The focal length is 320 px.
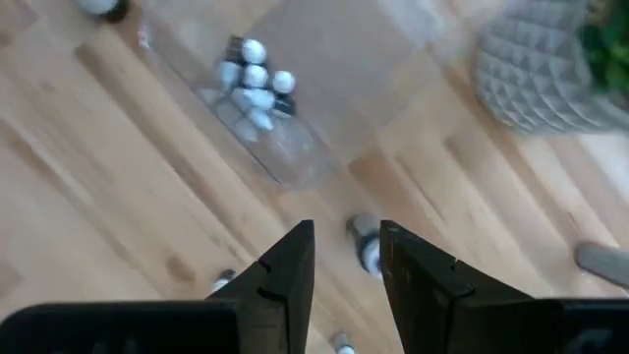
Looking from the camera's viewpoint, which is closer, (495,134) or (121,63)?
(121,63)

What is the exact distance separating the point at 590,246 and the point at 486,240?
0.115 m

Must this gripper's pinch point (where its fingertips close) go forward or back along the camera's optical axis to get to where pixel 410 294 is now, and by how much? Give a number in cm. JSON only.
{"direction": "back", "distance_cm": 3.2}

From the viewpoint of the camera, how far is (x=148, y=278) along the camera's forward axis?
320mm

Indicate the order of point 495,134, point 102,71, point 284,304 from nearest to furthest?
1. point 284,304
2. point 102,71
3. point 495,134

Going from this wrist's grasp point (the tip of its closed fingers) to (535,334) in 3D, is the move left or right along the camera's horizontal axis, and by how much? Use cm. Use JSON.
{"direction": "right", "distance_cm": 1.6}

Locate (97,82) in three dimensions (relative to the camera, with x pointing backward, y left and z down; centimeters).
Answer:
(-29.9, 20.8, -9.1)

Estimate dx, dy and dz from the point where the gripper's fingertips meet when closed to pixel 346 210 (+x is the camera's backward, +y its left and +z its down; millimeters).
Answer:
(-220, -18, 15)

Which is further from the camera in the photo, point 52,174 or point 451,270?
point 52,174

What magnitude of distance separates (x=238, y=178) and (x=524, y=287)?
0.330m

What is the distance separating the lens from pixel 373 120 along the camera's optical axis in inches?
12.74

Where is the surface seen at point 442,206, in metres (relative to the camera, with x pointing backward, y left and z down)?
(-0.336, -0.131, 0.030)

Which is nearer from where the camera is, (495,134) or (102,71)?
(102,71)

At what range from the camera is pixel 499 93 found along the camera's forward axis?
28.1cm

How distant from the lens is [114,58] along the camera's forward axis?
0.979ft

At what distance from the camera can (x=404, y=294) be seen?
81 mm

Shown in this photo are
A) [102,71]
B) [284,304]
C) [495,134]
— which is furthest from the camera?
[495,134]

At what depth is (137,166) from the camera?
1.016 feet

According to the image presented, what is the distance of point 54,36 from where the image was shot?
0.292 meters

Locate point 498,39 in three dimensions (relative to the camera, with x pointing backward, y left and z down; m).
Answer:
(-0.262, -0.149, -0.114)

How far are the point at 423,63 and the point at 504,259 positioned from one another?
8.91 inches

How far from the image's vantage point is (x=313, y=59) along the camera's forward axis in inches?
12.35

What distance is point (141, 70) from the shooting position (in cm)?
30.1

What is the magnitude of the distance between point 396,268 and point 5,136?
0.383m

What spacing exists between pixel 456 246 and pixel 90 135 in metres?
0.384

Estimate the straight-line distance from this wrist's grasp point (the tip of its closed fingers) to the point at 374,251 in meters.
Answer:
0.141

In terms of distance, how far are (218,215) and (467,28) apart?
1.031ft
